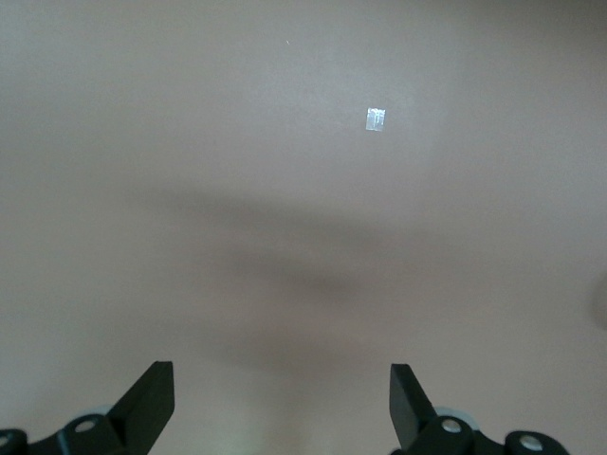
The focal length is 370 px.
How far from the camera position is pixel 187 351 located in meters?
0.630

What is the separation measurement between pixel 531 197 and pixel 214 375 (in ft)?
1.932

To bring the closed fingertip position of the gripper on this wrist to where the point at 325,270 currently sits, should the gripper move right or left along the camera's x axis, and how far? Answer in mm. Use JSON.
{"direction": "right", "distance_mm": 41}

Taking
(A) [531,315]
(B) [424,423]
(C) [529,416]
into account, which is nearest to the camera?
(B) [424,423]

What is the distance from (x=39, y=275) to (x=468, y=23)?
0.753m

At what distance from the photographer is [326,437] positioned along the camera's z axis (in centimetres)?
66.8

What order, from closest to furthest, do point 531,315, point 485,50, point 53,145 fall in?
1. point 485,50
2. point 53,145
3. point 531,315

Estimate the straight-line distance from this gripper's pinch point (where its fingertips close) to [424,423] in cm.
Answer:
7.0

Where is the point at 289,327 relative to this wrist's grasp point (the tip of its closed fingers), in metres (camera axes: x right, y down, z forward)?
(-0.018, 0.097, 0.448)

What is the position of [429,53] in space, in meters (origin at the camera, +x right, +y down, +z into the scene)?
(0.167, -0.242, 0.496)

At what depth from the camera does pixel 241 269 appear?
1.928ft

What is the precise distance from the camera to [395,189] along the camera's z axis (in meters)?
0.547

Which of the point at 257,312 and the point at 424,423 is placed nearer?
the point at 424,423

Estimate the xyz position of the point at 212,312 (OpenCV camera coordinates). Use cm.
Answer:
(-15.5, 13.4, 60.9)

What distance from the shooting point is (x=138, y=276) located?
0.596 meters

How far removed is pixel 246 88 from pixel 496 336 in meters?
0.553

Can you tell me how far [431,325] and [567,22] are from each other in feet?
1.534

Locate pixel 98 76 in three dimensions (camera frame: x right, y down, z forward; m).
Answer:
(-0.296, -0.221, 0.518)

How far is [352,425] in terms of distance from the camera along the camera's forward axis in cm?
65.8

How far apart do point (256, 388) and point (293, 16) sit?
0.590 meters

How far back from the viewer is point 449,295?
58.6 cm

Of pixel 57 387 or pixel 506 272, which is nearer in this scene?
pixel 506 272

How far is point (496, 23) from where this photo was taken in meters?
0.484

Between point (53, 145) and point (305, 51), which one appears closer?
point (305, 51)

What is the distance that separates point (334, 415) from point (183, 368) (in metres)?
0.280

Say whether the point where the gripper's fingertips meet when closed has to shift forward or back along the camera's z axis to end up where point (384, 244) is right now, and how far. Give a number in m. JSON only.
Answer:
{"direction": "forward", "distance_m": 0.405}

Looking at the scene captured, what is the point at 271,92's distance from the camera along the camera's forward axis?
0.518 meters
